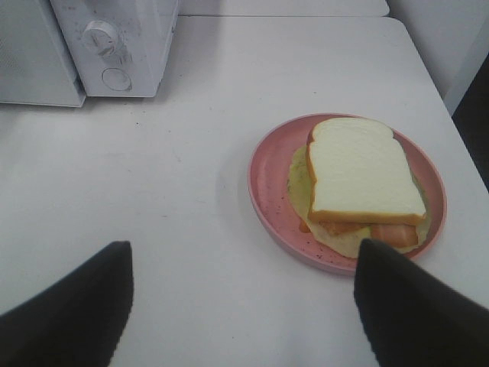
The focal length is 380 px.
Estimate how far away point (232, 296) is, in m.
0.358
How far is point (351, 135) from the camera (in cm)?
42.5
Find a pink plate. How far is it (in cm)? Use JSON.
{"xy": [272, 156], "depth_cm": 45.4}
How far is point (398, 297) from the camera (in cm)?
9.4
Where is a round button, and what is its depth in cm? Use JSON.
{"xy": [116, 79], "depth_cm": 49.7}
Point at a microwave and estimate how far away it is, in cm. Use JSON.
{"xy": [69, 50], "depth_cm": 47.4}
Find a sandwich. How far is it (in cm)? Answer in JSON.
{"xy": [354, 189], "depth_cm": 37.6}
